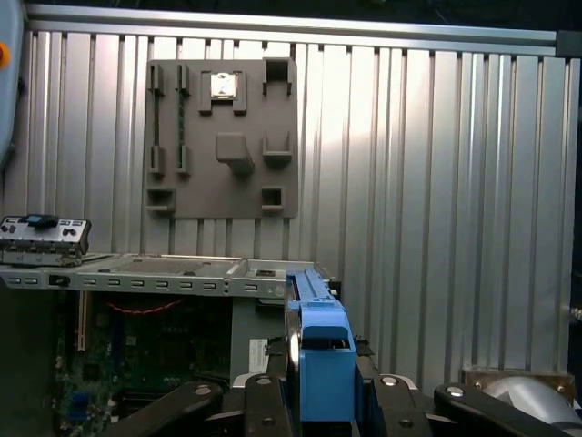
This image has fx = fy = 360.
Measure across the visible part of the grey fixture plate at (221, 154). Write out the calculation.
Physical size ≈ 21.5 cm
Edge pixels: (220, 60), (220, 218)
Size in pixels = 218 - 60 = 158 px
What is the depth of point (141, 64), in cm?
49.7
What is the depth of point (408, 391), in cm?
10.7
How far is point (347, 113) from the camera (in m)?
0.51
